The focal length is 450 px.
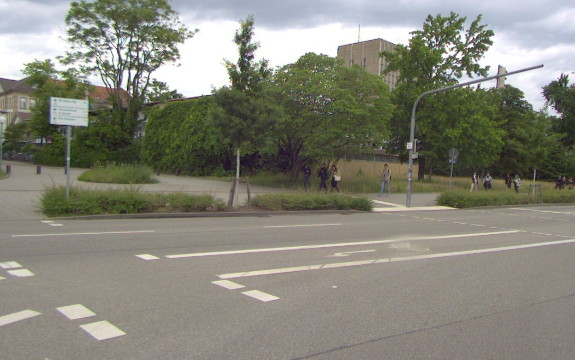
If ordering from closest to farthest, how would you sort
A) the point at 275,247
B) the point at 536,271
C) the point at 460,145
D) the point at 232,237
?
the point at 536,271 < the point at 275,247 < the point at 232,237 < the point at 460,145

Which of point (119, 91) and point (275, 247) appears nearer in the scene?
point (275, 247)

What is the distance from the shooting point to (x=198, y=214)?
15.1 meters

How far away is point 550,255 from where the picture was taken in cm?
945

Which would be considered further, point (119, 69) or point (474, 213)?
point (119, 69)

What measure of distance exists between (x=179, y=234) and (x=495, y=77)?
14448 millimetres

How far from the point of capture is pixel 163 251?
328 inches

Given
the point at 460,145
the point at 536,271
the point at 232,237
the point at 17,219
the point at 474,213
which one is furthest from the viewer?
the point at 460,145

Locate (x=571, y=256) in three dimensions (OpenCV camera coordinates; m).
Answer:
(5.90, 1.52, 9.38)

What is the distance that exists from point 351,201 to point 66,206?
11.1m

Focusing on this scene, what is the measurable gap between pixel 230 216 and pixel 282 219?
177 cm

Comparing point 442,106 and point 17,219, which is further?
point 442,106

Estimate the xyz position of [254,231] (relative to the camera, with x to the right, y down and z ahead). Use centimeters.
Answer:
(-85, 126, 1157)

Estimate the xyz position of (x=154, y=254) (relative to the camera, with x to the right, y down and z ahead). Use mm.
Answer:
(-2384, 1276, 8119)

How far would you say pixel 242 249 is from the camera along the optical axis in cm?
884

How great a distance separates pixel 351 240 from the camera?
418 inches

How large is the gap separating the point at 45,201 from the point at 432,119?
30023mm

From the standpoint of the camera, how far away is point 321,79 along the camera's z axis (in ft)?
80.0

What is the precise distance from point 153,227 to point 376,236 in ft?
18.7

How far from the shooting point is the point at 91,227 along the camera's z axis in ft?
37.1

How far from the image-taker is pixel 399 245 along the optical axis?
1012 centimetres

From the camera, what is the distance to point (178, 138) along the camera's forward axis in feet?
117

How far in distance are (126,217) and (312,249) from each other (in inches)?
279
